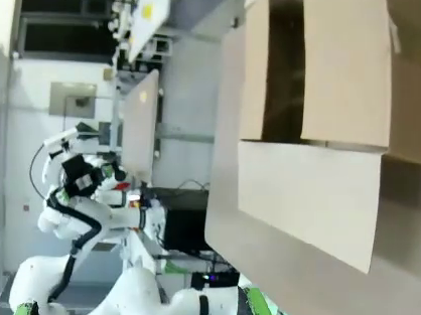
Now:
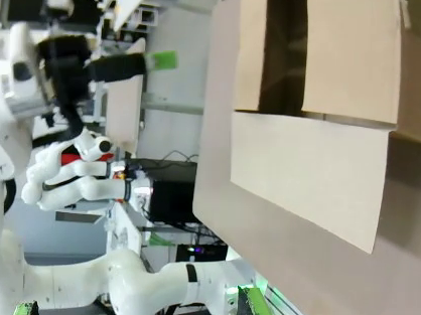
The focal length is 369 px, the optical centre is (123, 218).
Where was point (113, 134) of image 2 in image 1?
[128, 163]
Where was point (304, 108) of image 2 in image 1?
[303, 135]
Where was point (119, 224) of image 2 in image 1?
[134, 252]
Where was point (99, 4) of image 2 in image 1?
[114, 34]
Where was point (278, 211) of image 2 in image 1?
[285, 237]
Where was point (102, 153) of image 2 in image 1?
[117, 182]
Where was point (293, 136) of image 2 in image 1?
[294, 163]
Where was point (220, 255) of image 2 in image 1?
[233, 281]
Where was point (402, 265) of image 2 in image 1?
[402, 284]
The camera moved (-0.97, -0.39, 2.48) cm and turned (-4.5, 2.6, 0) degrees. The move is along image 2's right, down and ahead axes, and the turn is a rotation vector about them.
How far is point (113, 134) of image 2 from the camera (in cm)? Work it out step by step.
Match in image 1: (128, 163)
Lens distortion: small
Corrected for the turn = (128, 163) rotated by (4.5, -2.6, 0) degrees = (111, 133)
Shift in x = 111 - 113 = -2 px, too small to triangulate
Estimated depth ≈ 233.9 cm
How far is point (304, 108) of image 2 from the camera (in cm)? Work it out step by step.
Match in image 1: (303, 135)
Lens distortion: too large to triangulate
Estimated depth ≈ 37.2 cm
